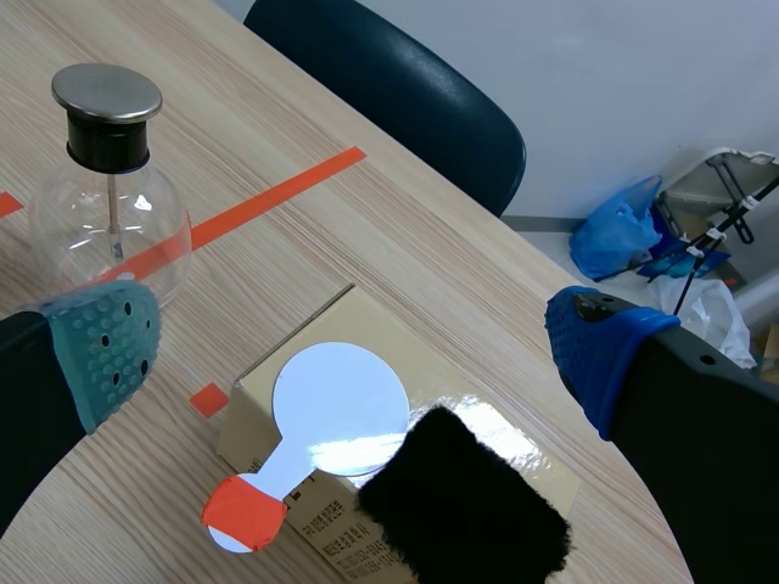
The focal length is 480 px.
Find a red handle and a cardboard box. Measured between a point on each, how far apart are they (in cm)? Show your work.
Red handle: pixel (246, 511), depth: about 19.2 cm
Cardboard box: pixel (304, 499), depth: about 24.9 cm
Difference in the image plane: about 2.4 cm
Depth difference = 24.9 - 19.2 = 5.7 cm
Total distance = sqrt(difference in the image plane^2 + depth difference^2) = sqrt(2.4^2 + 5.7^2) = 6.2 cm
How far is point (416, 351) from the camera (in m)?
0.27
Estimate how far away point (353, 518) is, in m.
0.22
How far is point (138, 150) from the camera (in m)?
0.26
